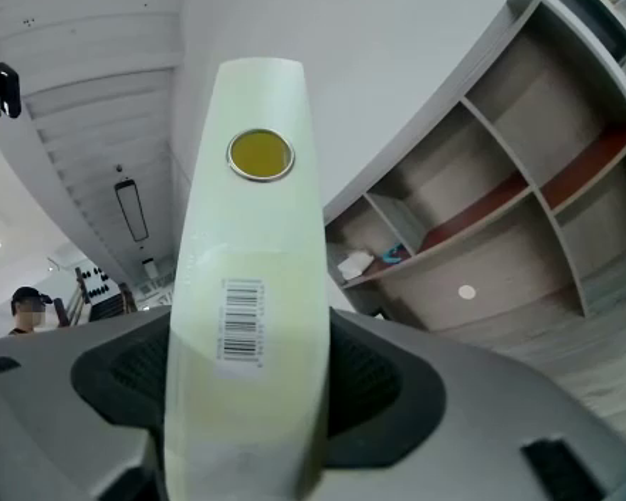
Q1. Please verify whether the lens is less than 47 mm from the board at [244, 259].
A1. No.

Q2. Please verify whether the lens is less than 200 mm from the spot at pixel [260, 229].
A2. Yes.

Q3. Please verify whether the lens is less than 60 mm from the spot at pixel [307, 280].
A3. No.

Q4. Please verify whether the lens is less than 2000 mm from the spot at pixel [110, 267].
A4. No.

Q5. Please verify whether the lens is less than 100 mm from the spot at pixel [341, 322].
A5. Yes.

Q6. Please verify whether the lens is less than 400 mm from the spot at pixel [366, 236].
A6. No.

Q7. From where this photo was taken, how far away is the spot at pixel [276, 189]?
A7. 90 mm.

